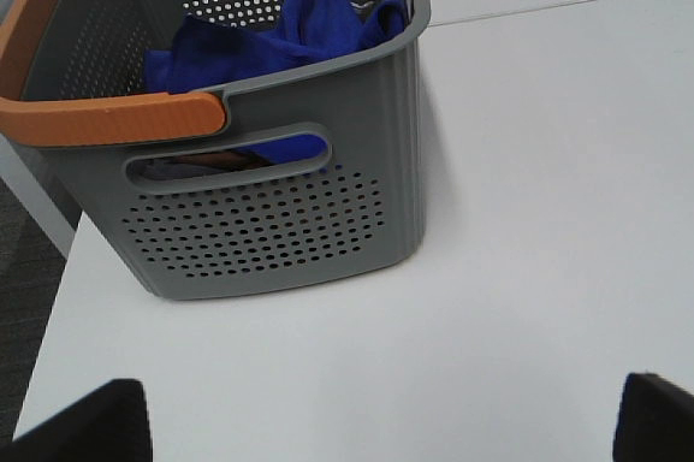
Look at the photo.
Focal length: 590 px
Prompt: From the tips of the fingers, how far is it to the grey perforated basket at (x=277, y=221)? Reply in plain English.
Response: From the fingertips, the distance to the grey perforated basket at (x=277, y=221) comes to 291 millimeters.

Prompt: Which horizontal and vertical shift centers the end effector on the royal-blue towel at (x=260, y=42)? Reply in plain English.
Response: The planar move that aligns the end effector with the royal-blue towel at (x=260, y=42) is 94 millimeters to the left and 67 millimeters up.

Prompt: Find: distance between gripper tips and the orange handle at (x=114, y=117). Reply in plain English.
Response: Distance from the fingertips to the orange handle at (x=114, y=117): 260 millimeters.

Prompt: What's the depth of the royal-blue towel at (x=260, y=42) in this frame? Reply in plain English.
Response: The distance from the camera to the royal-blue towel at (x=260, y=42) is 491 millimeters.

